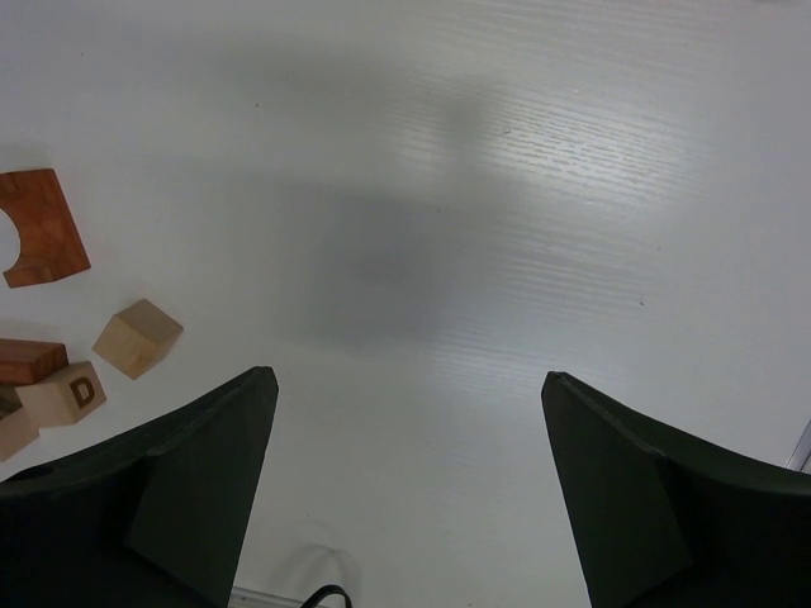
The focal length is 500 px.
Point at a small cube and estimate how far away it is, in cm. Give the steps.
Position in the image: (140, 336)
Endpoints: (117, 367), (158, 309)
Apparent size = √((158 − 117)² + (367 − 309)²) = 71 px
Real size ≈ 4.0 cm
Distance from the camera = focal length × real size ÷ apparent size = 500 × 4.0 ÷ 71 = 28.2 cm
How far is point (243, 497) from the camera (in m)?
0.121
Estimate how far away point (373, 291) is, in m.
0.287
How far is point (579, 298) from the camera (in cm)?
27.7
